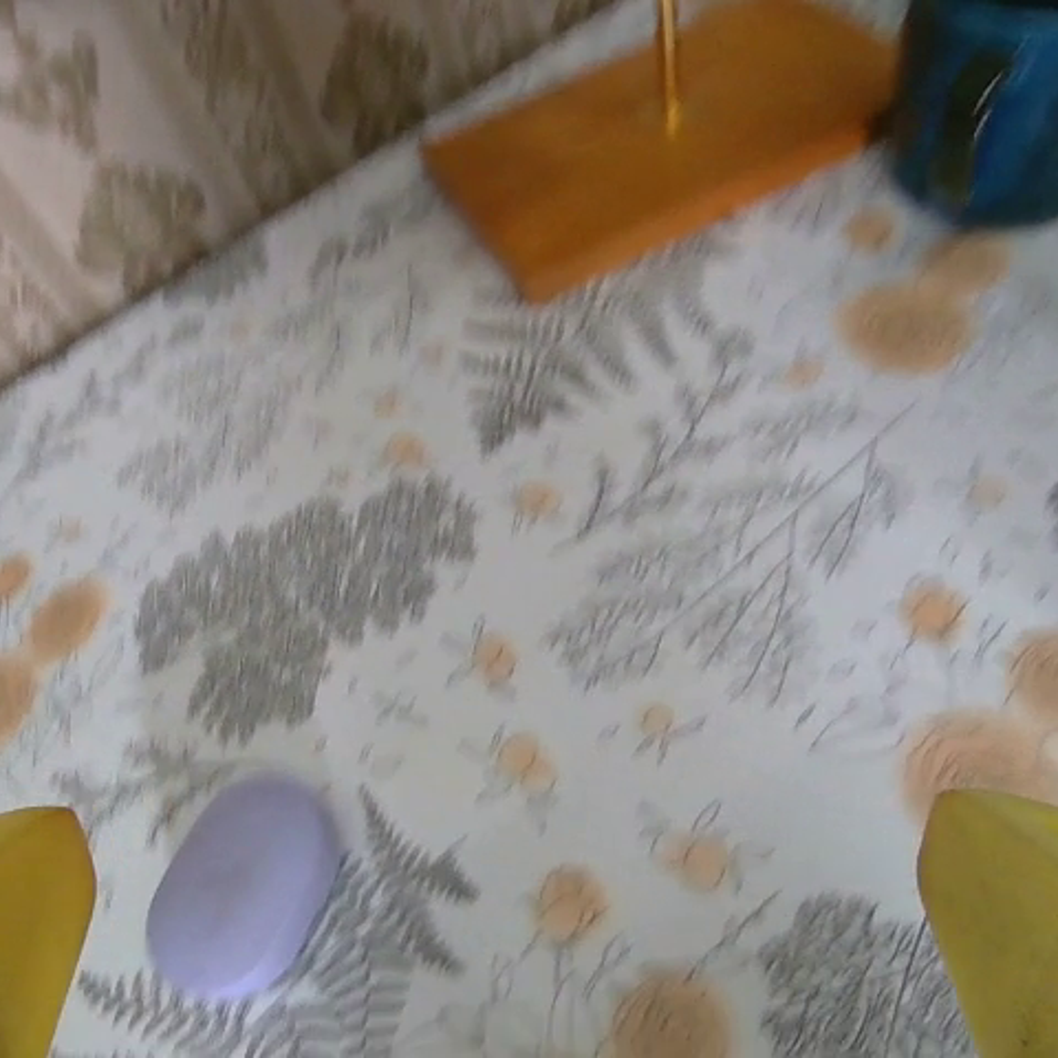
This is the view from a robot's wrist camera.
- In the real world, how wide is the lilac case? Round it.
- Looks like 0.04m.
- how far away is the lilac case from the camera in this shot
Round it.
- Its depth is about 0.23m.
